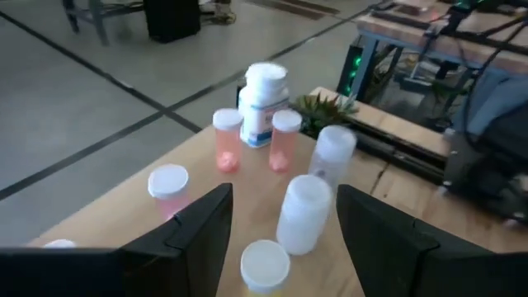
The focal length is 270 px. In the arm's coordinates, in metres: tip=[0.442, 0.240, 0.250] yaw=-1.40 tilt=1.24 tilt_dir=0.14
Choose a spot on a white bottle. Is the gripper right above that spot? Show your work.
White bottle: at (265, 94)
Spot straight below the gripper: (276, 264)
Offset right in the picture ≈ -0.007 m
Offset up in the picture ≈ 0.175 m
Picture right, in the arm's axes = (cos(yaw), sin(yaw)) = (cos(-1.40), sin(-1.40)) = (0.170, -0.985)
Picture up, in the arm's axes = (-sin(yaw), cos(yaw)) = (0.985, 0.170)
Move = offset right × picture right + offset up × picture up = -0.007 × (0.170, -0.985) + 0.175 × (0.985, 0.170) = (0.171, 0.037) m
Goal = tip + move = (0.442, 0.240) + (0.171, 0.037) = (0.613, 0.277) m
Distance to move = √(0.171² + 0.037²) = 0.175 m
Lined up (within 0.02 m)? 0.175 ≥ 0.02, so no
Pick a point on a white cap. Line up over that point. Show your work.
White cap: at (265, 263)
Spot straight below the gripper: (276, 264)
Offset right in the picture ≈ -0.006 m
Offset up in the picture ≈ 0.001 m
Picture right, in the arm's axes = (cos(yaw), sin(yaw)) = (cos(-1.40), sin(-1.40)) = (0.170, -0.985)
Picture up, in the arm's axes = (-sin(yaw), cos(yaw)) = (0.985, 0.170)
Move = offset right × picture right + offset up × picture up = -0.006 × (0.170, -0.985) + 0.001 × (0.985, 0.170) = (0.000, 0.006) m
Goal = tip + move = (0.442, 0.240) + (0.000, 0.006) = (0.442, 0.246) m
Distance to move = √(0.000² + 0.006²) = 0.006 m
Already lined up (within 0.02 m)? 0.006 < 0.02, so yes
